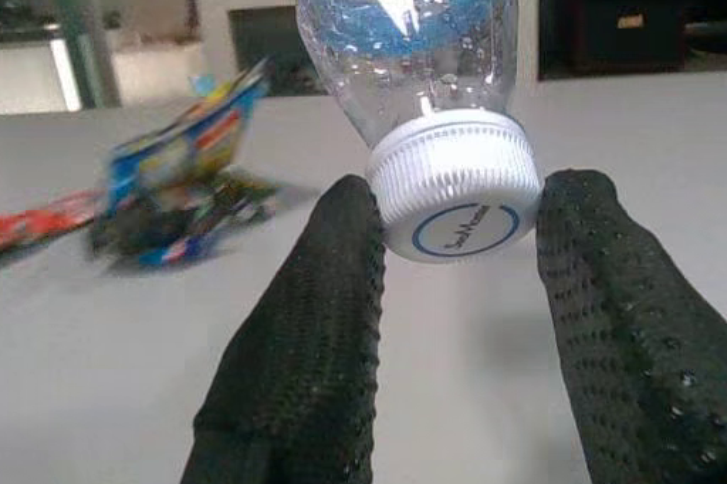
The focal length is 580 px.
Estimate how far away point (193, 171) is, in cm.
37.5
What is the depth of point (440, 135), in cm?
9.7
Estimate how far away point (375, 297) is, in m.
0.075
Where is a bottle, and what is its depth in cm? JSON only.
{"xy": [406, 9], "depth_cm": 11.9}
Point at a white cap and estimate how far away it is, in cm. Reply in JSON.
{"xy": [455, 179], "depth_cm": 9.1}
